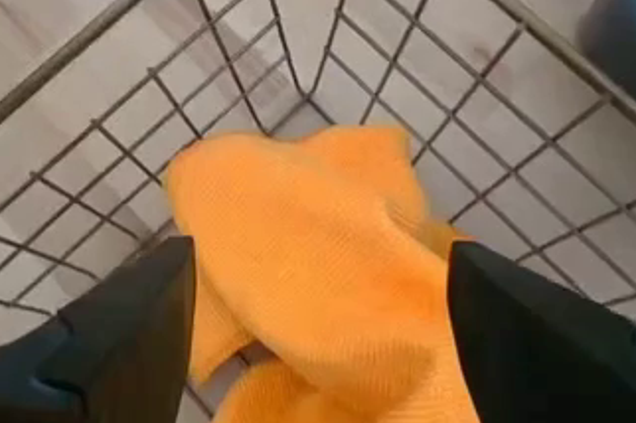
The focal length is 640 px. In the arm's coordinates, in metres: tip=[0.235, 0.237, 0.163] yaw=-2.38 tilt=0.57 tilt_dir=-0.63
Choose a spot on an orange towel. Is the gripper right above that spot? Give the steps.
Orange towel: at (362, 299)
Going straight down, the gripper lands at: (331, 271)
Offset right in the image: about 0.009 m
Offset up in the image: about -0.009 m
Image right, in the arm's axes = (cos(yaw), sin(yaw)) = (cos(-2.38), sin(-2.38)) = (-0.724, -0.690)
Image up, in the arm's axes = (-sin(yaw), cos(yaw)) = (0.690, -0.724)
Move = offset right * image right + offset up * image up = 0.009 * (-0.724, -0.690) + (-0.009) * (0.690, -0.724) = (-0.013, 0.000) m
Goal = tip + move = (0.235, 0.237) + (-0.013, 0.000) = (0.222, 0.237) m
Distance to move = sqrt((-0.013)^2 + 0.000^2) = 0.013 m
Lined up (within 0.02 m)? 0.013 < 0.02, so yes
